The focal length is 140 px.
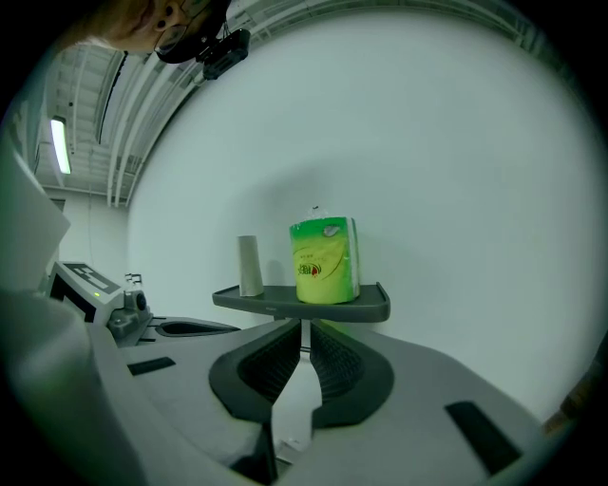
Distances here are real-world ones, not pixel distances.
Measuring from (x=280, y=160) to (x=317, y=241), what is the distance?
0.722ft

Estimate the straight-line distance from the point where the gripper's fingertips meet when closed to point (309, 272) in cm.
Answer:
6.4

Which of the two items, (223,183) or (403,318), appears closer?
(403,318)

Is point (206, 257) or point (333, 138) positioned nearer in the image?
point (333, 138)

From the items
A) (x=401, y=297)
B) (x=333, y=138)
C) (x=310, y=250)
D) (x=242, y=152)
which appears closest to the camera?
(x=310, y=250)

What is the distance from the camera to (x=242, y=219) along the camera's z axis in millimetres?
318

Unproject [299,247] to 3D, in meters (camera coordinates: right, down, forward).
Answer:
(-0.007, 0.004, 0.175)

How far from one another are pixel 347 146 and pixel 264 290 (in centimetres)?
30.0

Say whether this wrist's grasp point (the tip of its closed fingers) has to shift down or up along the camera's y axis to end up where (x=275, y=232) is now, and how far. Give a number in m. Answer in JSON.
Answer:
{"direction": "up", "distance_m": 0.077}

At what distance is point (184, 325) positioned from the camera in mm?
122

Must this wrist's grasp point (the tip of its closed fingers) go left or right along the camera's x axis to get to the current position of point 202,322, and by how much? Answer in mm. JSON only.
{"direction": "left", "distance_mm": 118}

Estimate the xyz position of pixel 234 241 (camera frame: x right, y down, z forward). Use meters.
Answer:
(-0.174, -0.006, 0.330)

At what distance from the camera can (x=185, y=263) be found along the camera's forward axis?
429 mm

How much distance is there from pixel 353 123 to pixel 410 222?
0.210m

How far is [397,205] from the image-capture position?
197mm

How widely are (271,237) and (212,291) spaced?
0.269 metres

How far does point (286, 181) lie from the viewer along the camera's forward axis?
0.897ft

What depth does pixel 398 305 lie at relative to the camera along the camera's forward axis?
196 mm

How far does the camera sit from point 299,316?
0.524 feet

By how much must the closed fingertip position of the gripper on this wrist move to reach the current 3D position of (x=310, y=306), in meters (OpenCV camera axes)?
(0.013, 0.019, 0.050)

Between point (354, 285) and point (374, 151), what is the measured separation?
0.727 ft

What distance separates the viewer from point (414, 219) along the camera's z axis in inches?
7.37

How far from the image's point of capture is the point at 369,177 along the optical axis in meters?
0.213

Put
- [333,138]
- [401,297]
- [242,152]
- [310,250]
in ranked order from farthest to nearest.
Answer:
[242,152] > [333,138] > [401,297] > [310,250]

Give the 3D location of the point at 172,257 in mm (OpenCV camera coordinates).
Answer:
(-576, 60, 490)

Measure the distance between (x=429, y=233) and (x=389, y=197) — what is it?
8.4 cm

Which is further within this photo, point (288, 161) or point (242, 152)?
point (242, 152)
